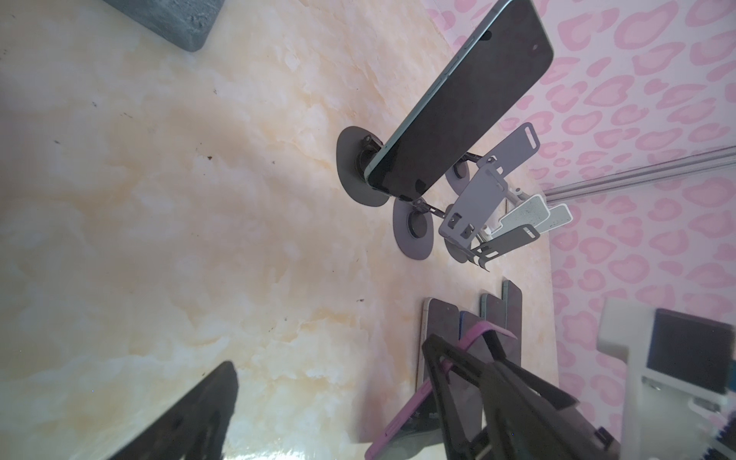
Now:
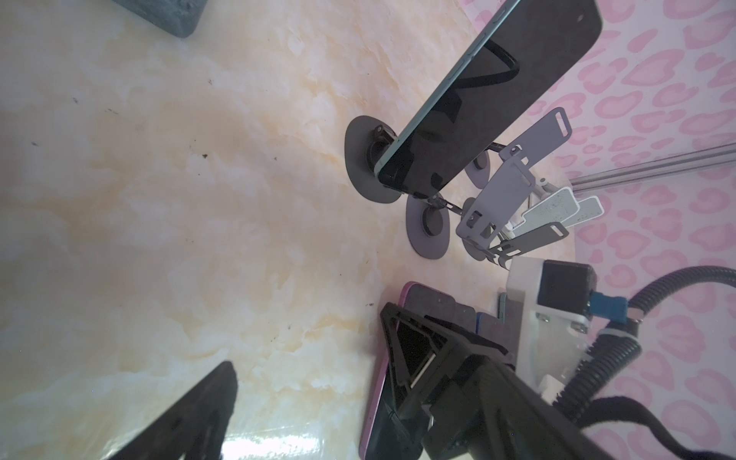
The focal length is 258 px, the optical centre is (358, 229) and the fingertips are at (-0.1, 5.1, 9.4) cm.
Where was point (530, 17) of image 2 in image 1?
[501, 43]
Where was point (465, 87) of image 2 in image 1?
[446, 104]
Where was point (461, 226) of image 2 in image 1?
[443, 227]
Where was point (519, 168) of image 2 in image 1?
[494, 177]
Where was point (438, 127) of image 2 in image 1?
[420, 138]
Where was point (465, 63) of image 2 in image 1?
[442, 81]
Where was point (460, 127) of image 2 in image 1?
[440, 139]
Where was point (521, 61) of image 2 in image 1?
[495, 82]
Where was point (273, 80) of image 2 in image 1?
[271, 92]
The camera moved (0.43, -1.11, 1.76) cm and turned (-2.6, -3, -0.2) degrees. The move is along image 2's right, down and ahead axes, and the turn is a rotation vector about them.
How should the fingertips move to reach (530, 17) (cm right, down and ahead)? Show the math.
Match in image 1: (501, 43)
Lens distortion: small
Corrected for the turn = (501, 43) rotated by (2.6, 3, 0.2) degrees = (525, 19)
Disparity in x = 525 - 530 = -5 px, too small to triangulate
Depth by eye ≈ 13.2 cm
Right of the camera ≈ 8.9 cm
Down from the camera ≈ -10.2 cm
Offset = (right, down, depth) - fingertips = (8.9, -10.2, 13.2) - (-0.1, 5.1, 9.4) = (9.0, -15.3, 3.8) cm
Between the fingers? no
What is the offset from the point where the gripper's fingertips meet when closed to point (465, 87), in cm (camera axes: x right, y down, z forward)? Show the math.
Match in image 1: (446, 104)
Lens distortion: small
Corrected for the turn = (446, 104) rotated by (2.6, 3, 0.2) degrees = (464, 87)
Disparity in x = 464 - 465 = -1 px, too small to triangulate
Depth by eye ≈ 15.4 cm
Right of the camera ≈ 6.4 cm
Down from the camera ≈ -8.0 cm
Offset = (right, down, depth) - fingertips = (6.4, -8.0, 15.4) - (-0.1, 5.1, 9.4) = (6.5, -13.1, 6.0) cm
Between the fingers? no
